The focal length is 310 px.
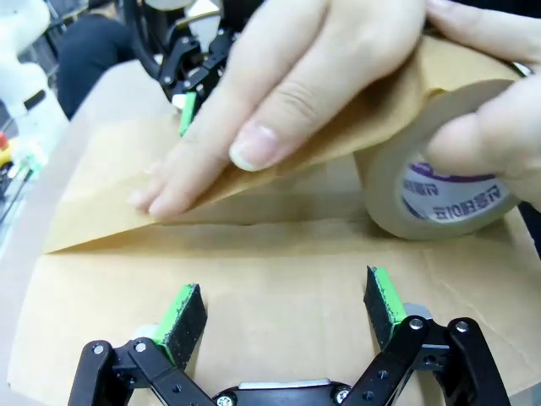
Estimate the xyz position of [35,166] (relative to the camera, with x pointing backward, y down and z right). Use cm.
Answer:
(-53.2, -9.9, -51.8)

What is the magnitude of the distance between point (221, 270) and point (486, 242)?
0.524 ft

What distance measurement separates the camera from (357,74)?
100mm

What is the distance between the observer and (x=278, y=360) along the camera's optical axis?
4.93 inches

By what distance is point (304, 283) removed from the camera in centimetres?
14.8

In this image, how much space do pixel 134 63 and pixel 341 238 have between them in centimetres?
63.7

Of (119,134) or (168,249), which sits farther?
(119,134)

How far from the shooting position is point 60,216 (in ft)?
0.622

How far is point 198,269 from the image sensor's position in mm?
157

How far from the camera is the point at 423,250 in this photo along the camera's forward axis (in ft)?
0.512

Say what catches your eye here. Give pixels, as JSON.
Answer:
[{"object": "tape roll", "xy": [439, 194]}]

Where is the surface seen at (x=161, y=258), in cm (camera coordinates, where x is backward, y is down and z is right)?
(-16.2, 2.6, -6.0)

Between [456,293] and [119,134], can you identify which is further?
[119,134]

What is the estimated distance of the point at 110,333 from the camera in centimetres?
13.4

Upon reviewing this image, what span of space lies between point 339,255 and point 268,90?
9.2 cm

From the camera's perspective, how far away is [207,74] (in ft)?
0.702

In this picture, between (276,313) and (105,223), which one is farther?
(105,223)

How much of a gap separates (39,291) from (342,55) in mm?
204
